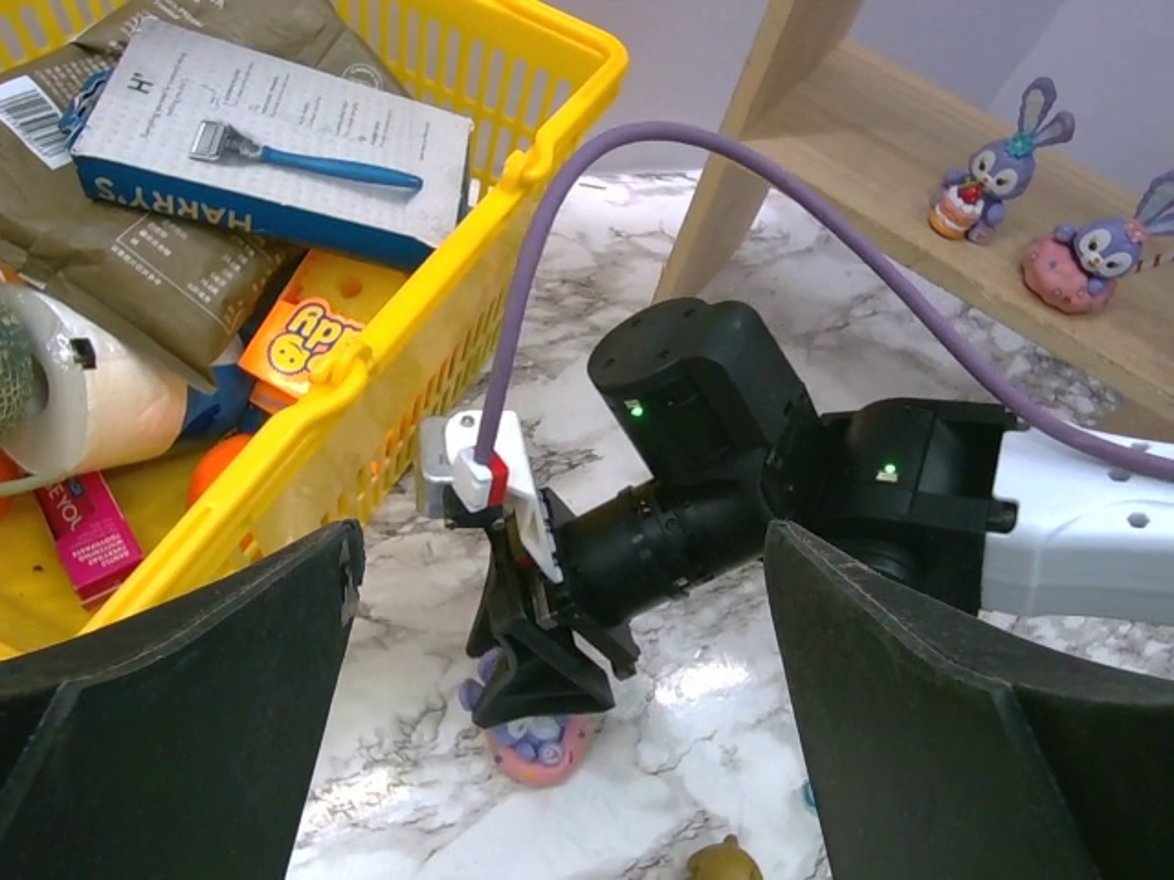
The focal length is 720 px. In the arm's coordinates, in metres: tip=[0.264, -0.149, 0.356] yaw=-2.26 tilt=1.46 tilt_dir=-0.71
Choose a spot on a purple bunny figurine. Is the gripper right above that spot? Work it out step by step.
Purple bunny figurine: at (967, 209)
Where the gripper would land: (467, 790)
Error right in the image ≈ 0.258 m
Error up in the image ≈ 0.293 m
Image right, in the arm's axes = (cos(yaw), sin(yaw)) = (cos(-2.26), sin(-2.26)) = (-0.636, -0.772)
Image up, in the arm's axes = (-sin(yaw), cos(yaw)) = (0.772, -0.636)
Move = error right × image right + error up × image up = 0.258 × (-0.636, -0.772) + 0.293 × (0.772, -0.636) = (0.062, -0.386) m
New position = tip + move = (0.264, -0.149) + (0.062, -0.386) = (0.326, -0.535) m
Distance to move = √(0.062² + (-0.386)²) = 0.391 m
Lined up (within 0.02 m)? 0.391 ≥ 0.02, so no
